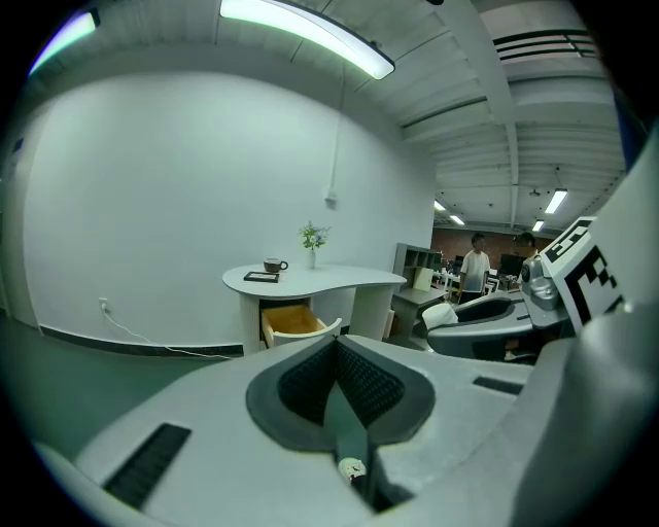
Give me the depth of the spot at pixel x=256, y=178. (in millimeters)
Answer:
928 millimeters
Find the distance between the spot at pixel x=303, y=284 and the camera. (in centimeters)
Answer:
69.9 centimeters
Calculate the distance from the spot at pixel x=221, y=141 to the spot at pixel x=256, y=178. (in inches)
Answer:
14.2 inches
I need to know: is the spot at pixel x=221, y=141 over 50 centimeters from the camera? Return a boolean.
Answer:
true
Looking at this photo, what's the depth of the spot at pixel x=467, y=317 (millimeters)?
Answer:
147 millimeters
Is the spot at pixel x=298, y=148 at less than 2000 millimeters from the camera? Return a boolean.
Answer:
true
